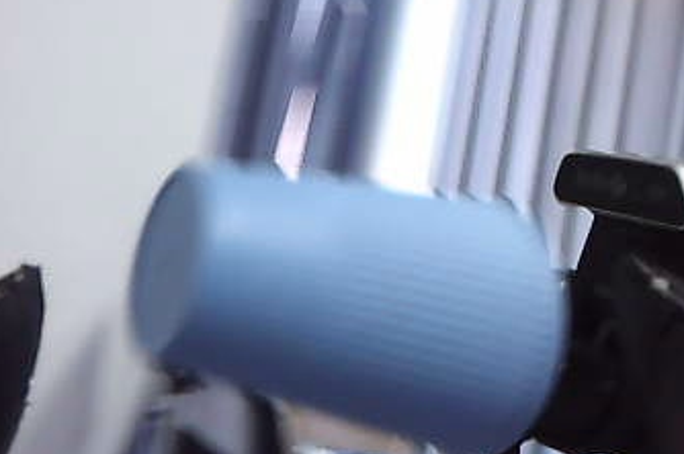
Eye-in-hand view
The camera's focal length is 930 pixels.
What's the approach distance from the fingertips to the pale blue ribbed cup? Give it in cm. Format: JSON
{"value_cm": 9.9}

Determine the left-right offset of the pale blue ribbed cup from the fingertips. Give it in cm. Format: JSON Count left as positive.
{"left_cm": -2.1}

